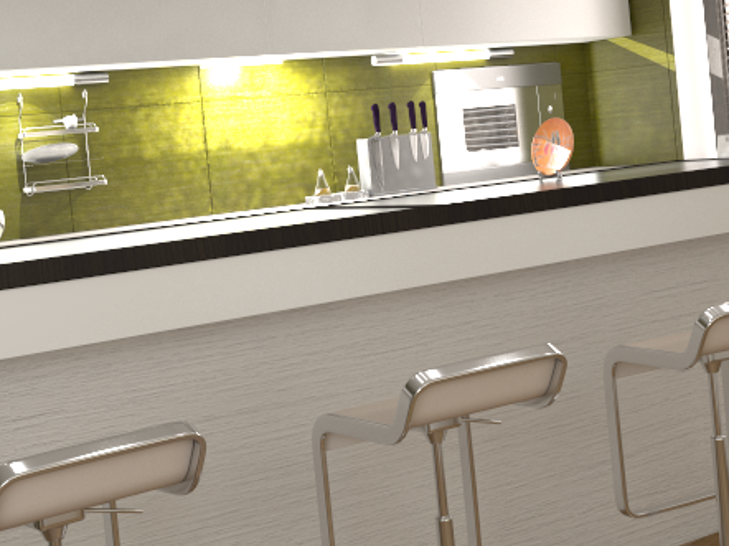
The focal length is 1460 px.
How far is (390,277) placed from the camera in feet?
11.9

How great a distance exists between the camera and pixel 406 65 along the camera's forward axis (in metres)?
5.79

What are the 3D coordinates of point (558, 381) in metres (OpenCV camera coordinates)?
(0.41, 0.23, 3.12)

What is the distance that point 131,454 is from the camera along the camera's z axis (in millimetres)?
2623

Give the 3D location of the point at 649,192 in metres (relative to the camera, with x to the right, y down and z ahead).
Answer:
(0.80, -0.23, 4.07)

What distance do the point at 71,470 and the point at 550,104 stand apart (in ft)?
13.0

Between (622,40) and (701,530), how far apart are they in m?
2.36

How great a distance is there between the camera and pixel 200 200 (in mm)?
5348

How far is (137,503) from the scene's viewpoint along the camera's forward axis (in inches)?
139

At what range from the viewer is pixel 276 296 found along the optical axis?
346 centimetres

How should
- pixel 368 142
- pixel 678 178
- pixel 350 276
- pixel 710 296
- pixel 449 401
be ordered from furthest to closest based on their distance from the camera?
pixel 368 142
pixel 710 296
pixel 678 178
pixel 350 276
pixel 449 401

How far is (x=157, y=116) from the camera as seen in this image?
525 cm

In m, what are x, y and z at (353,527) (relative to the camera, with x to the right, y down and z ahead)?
(-0.02, 0.65, 3.84)

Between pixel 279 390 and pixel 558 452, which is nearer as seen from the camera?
pixel 279 390

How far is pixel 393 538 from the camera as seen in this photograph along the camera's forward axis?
12.8 ft

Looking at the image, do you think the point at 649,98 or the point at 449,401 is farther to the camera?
the point at 649,98

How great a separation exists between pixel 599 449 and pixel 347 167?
6.02 ft

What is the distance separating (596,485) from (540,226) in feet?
2.82

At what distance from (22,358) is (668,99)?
333 cm

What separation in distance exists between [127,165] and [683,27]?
2.30 meters

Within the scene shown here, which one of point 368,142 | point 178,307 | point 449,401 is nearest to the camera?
point 449,401

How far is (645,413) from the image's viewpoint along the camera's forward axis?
172 inches

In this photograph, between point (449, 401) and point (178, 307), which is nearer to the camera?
point (449, 401)
